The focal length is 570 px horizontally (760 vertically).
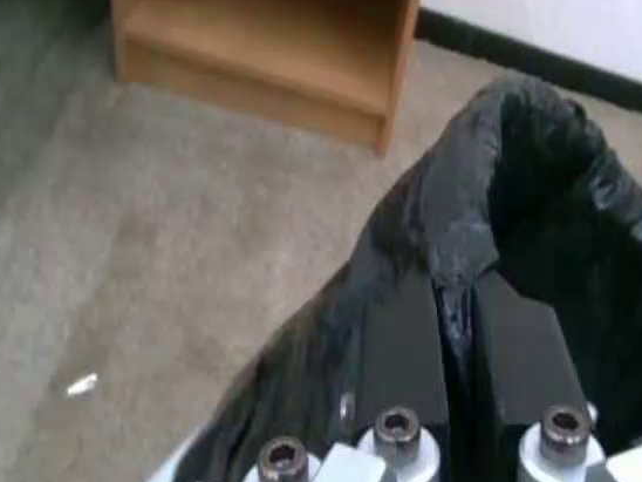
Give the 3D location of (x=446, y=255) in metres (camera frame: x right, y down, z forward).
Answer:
(0.026, 0.002, 0.118)

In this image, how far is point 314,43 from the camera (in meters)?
0.91

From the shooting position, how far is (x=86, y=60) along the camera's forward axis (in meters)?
0.89

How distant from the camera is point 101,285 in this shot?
0.66 metres

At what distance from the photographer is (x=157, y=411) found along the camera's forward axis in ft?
1.91

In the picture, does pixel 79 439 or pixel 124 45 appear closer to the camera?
pixel 79 439

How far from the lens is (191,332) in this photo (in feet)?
2.11

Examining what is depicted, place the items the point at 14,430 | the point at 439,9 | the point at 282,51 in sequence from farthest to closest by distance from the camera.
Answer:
the point at 439,9 > the point at 282,51 > the point at 14,430

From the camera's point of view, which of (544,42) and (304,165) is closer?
(304,165)

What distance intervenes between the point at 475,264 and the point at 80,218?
2.208 feet

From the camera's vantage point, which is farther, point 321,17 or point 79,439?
point 321,17

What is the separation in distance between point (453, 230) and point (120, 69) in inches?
32.62

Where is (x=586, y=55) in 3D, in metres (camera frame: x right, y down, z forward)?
(0.523, -0.275, 1.090)

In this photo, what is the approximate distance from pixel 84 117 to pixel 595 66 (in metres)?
0.91

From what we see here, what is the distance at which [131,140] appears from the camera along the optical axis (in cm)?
81.1

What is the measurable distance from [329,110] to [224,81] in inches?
6.09

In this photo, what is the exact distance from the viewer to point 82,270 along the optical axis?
671 mm

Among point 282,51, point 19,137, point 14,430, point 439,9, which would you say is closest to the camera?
point 14,430

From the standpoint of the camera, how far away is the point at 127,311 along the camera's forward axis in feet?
2.12

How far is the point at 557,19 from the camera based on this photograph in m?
1.07

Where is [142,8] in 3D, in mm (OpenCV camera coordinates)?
(-249, -246, 875)

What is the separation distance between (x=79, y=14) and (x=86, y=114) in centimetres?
20.1

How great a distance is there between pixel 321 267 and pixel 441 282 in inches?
24.28
